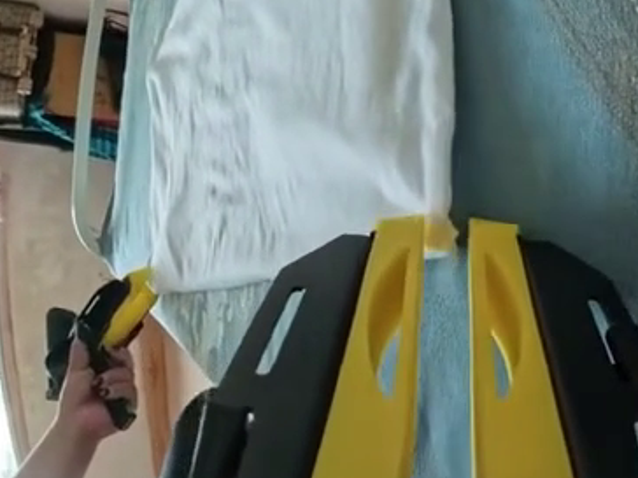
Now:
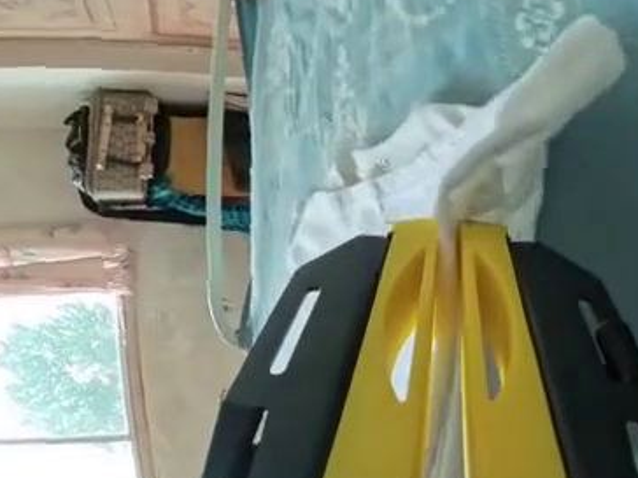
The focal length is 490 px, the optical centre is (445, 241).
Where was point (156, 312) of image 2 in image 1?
[25, 241]
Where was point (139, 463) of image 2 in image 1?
[8, 402]
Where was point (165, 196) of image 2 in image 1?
[40, 117]
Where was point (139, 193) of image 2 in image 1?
[15, 110]
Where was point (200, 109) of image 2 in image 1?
[81, 26]
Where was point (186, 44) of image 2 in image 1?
out of view
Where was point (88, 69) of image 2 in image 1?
out of view
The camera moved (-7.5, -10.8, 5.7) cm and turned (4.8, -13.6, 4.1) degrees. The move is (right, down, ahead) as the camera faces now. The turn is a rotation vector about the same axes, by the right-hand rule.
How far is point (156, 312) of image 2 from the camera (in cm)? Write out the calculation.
Same point in image 1: (25, 241)
Lens distortion: too large to triangulate
Depth ≈ 365.2 cm
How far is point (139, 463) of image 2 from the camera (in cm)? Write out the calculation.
Same point in image 1: (8, 402)
Lens distortion: too large to triangulate
Depth ≈ 353.6 cm
